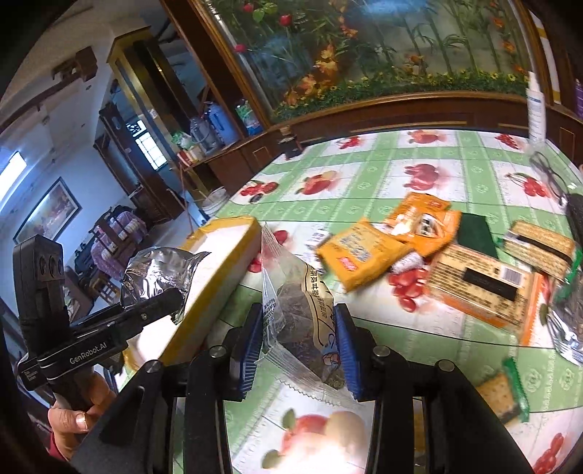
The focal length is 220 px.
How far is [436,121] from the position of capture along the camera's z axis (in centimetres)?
84.5

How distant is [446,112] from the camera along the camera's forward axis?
777mm

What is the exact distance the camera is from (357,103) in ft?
3.243

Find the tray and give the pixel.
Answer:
[219,255]

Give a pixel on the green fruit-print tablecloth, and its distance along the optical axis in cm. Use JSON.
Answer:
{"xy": [401, 171], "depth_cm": 35.0}

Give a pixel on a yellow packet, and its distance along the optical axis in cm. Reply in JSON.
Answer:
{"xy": [364, 252], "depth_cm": 22.0}

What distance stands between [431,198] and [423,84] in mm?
1034

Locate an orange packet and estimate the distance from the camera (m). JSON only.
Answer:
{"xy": [423, 219], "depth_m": 0.208}

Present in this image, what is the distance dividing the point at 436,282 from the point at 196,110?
2.483 metres

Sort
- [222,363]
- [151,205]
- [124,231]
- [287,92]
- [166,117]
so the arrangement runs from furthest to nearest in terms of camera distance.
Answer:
[151,205] → [124,231] → [166,117] → [287,92] → [222,363]

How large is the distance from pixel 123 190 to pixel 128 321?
529.6 centimetres

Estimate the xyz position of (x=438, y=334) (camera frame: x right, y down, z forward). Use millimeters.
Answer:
(122, 72, 157)

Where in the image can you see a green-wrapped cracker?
[507,390]

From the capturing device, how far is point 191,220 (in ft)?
7.995

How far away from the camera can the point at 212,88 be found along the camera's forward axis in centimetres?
123.5

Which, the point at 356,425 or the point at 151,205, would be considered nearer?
the point at 356,425

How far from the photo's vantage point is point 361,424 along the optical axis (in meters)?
0.132

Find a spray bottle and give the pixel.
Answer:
[536,106]

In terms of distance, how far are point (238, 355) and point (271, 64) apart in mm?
1565

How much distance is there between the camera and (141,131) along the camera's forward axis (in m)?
3.500

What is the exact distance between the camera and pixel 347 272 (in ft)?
0.696

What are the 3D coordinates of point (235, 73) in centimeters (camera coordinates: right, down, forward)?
(-41.5, -118.3, 110.5)

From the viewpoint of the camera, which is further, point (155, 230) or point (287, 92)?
point (155, 230)
